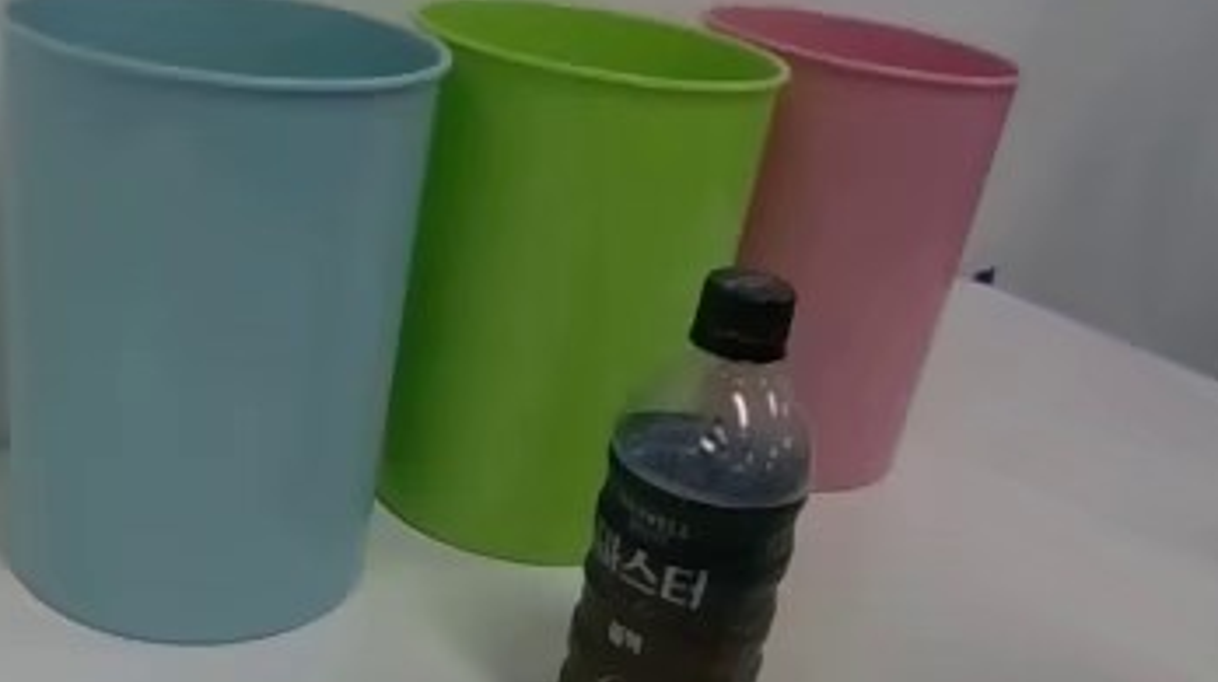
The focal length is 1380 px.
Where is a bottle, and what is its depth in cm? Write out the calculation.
Position in the image: (701, 508)
Endpoints: (600, 504), (790, 552)
Span in pixels = sqrt((790 - 600)**2 + (552 - 504)**2) = 196 px
True span ~ 5.9 cm
Depth = focal length * true span / span in pixels = 1380 * 5.9 / 196 = 41.5 cm
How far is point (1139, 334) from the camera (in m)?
1.34
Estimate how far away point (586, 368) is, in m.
0.53
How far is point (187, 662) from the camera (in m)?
0.49
